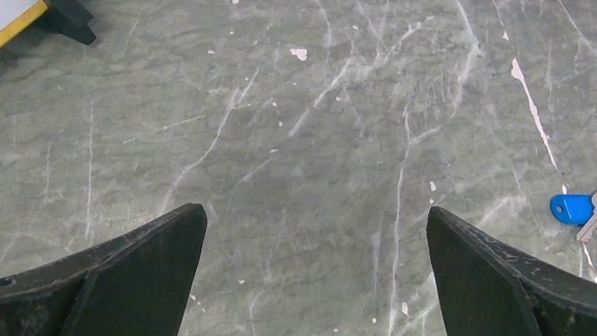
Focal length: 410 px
Let's figure out how wide the blue key is. Use a full sentence.
The width across the blue key works out to 2.2 centimetres.

